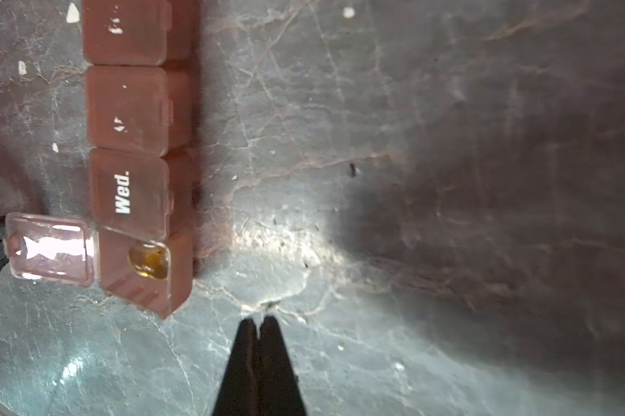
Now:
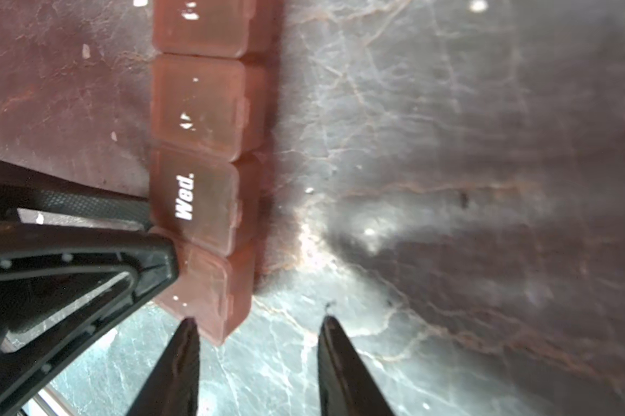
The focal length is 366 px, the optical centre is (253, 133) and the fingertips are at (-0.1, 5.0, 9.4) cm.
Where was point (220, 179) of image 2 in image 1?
[152, 173]
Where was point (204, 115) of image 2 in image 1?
[134, 118]
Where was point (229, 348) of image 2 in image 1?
[177, 332]
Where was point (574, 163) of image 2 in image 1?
[424, 131]
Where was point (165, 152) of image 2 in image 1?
[102, 155]
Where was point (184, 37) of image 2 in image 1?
[111, 49]
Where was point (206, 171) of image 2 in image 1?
[139, 168]
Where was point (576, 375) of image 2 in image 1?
[441, 297]
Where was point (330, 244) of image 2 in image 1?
[255, 222]
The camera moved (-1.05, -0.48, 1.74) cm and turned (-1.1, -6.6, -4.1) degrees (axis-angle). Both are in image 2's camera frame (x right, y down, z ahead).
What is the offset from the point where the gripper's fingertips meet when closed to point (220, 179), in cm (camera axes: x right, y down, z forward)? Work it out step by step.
Same point in image 1: (152, 173)
Lens distortion: small
Without the rotation = (152, 173) rotated by (1.1, 6.6, 4.1) degrees = (194, 159)
Disparity in x = 194 - 220 = -26 px
Pixels from centre = 194 - 253 = -59 px
Depth = (focal length * move right - pixels from centre * move ahead) / disparity = (366 * (-1.05) - (-59) * 1.74) / (-26) = (-384.3 - (-102.66)) / (-26) = -281.64 / (-26) = 10.8 cm
Right of the camera = (x - centre x) * depth / focal length = (220 - 253) * 10.8 / 366 = -1.0 cm
Down from the camera = (y - centre y) * depth / focal length = (179 - 133) * 10.8 / 366 = 1.4 cm
From the fingertips = (right, down, depth) - fingertips = (-1.0, 1.4, 10.8) - (-0.1, 5.0, 9.4) = (-0.9, -3.6, 1.4) cm
Is that point where the fingertips would close? no
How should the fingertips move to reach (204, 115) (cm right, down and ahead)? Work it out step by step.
Same point in image 1: (134, 118)
Lens distortion: small
Without the rotation = (134, 118) rotated by (1.1, 6.6, 4.1) degrees = (181, 105)
Disparity in x = 181 - 204 = -23 px
Pixels from centre = 181 - 253 = -72 px
Depth = (focal length * move right - pixels from centre * move ahead) / disparity = (366 * (-1.05) - (-72) * 1.74) / (-23) = (-384.3 - (-125.28)) / (-23) = -259.02 / (-23) = 11.3 cm
Right of the camera = (x - centre x) * depth / focal length = (204 - 253) * 11.3 / 366 = -1.5 cm
Down from the camera = (y - centre y) * depth / focal length = (115 - 133) * 11.3 / 366 = -0.6 cm
From the fingertips = (right, down, depth) - fingertips = (-1.5, -0.6, 11.3) - (-0.1, 5.0, 9.4) = (-1.4, -5.6, 1.9) cm
Is that point where the fingertips would close? no
